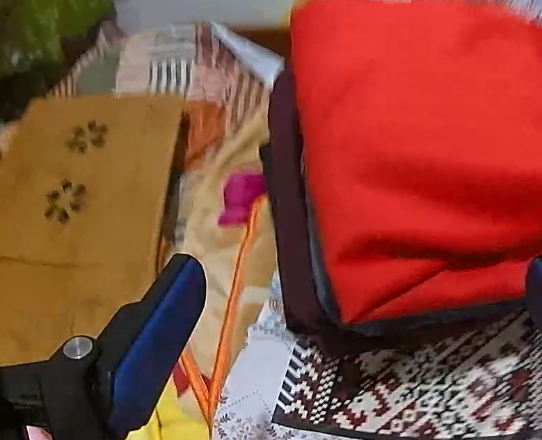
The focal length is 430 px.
### Please determine how far apart the folded red garment at (476, 140) and the patchwork bedspread at (434, 390) are. In centimeters, please.
21.2 centimetres

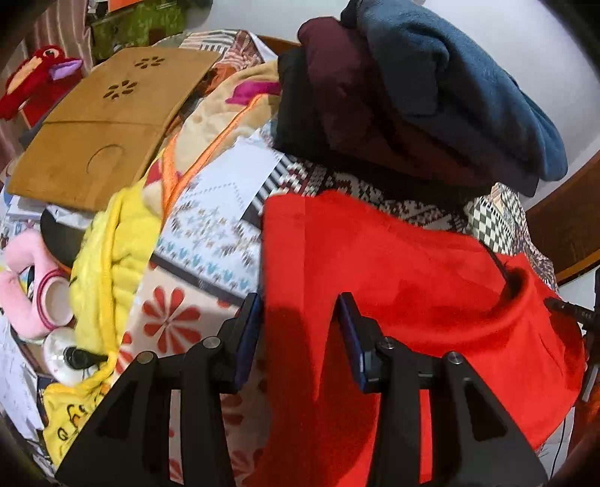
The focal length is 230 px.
### Please determine how far apart point (318, 278) and the red garment at (394, 270) are. In centimeters, please.
5.4 centimetres

